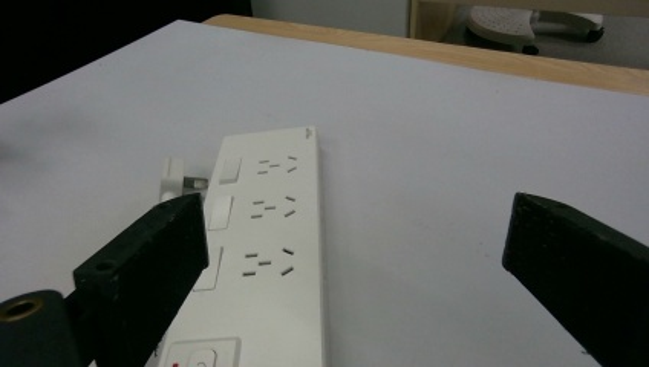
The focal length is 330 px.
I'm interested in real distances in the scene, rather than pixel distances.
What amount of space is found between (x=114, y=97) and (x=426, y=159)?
1.330 feet

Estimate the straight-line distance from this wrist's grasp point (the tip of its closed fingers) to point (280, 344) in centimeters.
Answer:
9.8

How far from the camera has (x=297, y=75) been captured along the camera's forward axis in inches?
16.36

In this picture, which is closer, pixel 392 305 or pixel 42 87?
pixel 392 305

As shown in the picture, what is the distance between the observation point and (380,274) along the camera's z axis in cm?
21.5

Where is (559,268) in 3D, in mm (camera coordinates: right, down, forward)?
(55, 20, 77)

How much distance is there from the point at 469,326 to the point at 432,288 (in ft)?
0.093

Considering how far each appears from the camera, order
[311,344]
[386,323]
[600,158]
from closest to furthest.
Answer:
[311,344], [386,323], [600,158]

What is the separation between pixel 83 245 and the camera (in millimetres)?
261

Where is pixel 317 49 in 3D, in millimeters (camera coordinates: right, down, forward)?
(-9, -186, 461)

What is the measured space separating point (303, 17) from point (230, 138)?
1433mm

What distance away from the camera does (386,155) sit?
293mm

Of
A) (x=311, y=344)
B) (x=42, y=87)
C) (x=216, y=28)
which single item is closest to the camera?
(x=311, y=344)

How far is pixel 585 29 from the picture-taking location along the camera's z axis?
1562 mm

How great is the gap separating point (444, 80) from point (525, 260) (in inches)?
12.68

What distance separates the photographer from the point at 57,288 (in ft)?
0.769

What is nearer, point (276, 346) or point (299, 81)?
point (276, 346)

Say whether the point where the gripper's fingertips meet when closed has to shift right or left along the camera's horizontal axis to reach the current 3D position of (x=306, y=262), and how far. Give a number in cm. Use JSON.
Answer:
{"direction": "left", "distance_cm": 1.9}

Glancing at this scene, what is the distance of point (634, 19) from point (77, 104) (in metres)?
2.321

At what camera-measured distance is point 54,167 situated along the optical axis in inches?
13.36

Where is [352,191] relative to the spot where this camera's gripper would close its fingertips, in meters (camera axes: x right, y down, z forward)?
(0.014, 0.000, 0.155)

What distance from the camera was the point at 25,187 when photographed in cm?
32.2

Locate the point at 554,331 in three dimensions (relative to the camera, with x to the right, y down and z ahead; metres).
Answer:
(0.125, 0.080, 0.179)

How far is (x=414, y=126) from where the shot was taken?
1.043 feet

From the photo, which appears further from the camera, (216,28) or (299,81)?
(216,28)

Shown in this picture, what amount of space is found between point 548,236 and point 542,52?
1.842 meters

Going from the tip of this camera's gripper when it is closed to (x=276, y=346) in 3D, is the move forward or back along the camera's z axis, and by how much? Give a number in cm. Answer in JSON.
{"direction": "forward", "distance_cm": 5.5}
